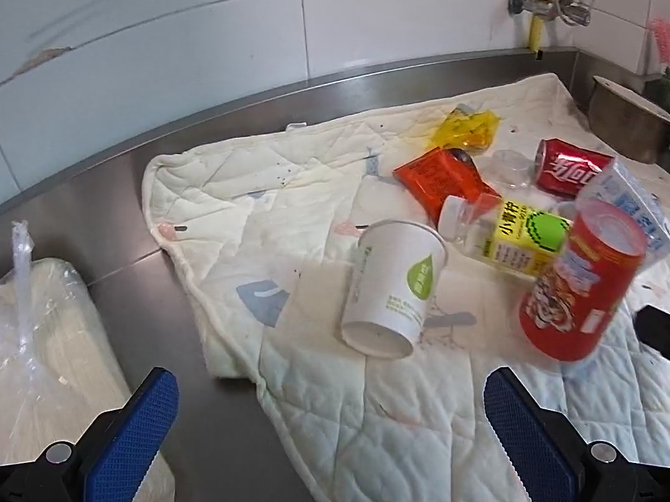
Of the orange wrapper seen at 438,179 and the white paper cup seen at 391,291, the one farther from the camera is the orange wrapper.
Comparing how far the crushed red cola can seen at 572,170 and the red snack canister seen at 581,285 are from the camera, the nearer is the red snack canister.
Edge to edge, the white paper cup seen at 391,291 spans 2 in.
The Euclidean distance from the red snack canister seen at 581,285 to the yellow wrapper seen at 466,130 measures 11 in.
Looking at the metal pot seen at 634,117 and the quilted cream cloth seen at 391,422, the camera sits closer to the quilted cream cloth.
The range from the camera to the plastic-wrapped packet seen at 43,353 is 9 in.
